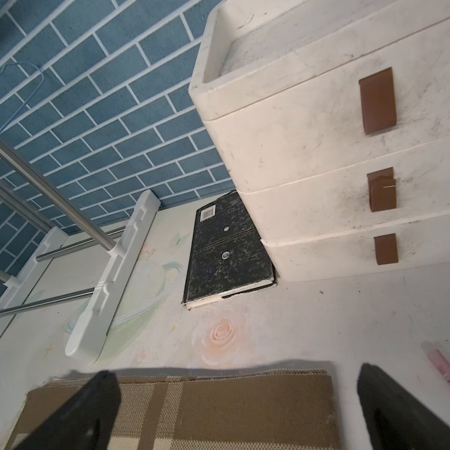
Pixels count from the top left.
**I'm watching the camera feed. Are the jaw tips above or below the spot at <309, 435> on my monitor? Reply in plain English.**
The jaw tips appear above the spot at <309, 435> in the picture.

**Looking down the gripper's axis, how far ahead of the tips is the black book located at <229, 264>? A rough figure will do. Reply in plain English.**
Still 28 centimetres.

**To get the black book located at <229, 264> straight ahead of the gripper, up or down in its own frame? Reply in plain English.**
Move the gripper down.

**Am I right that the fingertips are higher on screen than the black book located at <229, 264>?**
No.

